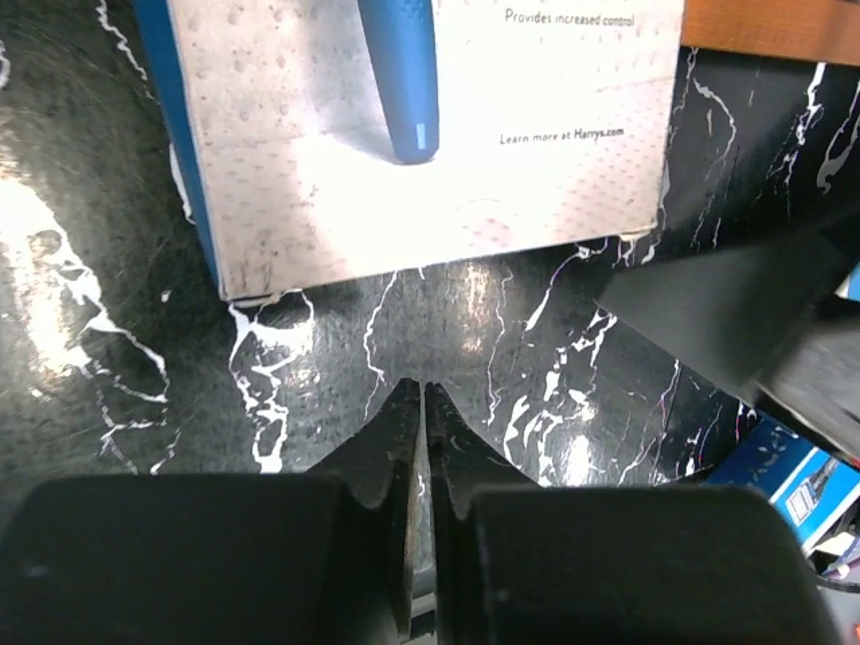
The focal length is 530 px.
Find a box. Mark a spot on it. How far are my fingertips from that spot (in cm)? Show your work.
Where the fingertips would meet: pixel (425, 395), depth: about 14.9 cm
Box: pixel (356, 137), depth: about 9.7 cm
Forward = object depth - fingertip depth = 9.7 - 14.9 = -5.2 cm
Right of the fingertips: about -1.2 cm
Down from the fingertips: about -5.4 cm
Total distance = sqrt(forward^2 + right^2 + down^2) = sqrt((-5.2)^2 + (-1.2)^2 + (-5.4)^2) = 7.6 cm
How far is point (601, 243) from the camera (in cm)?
21.7
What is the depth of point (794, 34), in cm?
18.8
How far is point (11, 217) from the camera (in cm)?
12.9
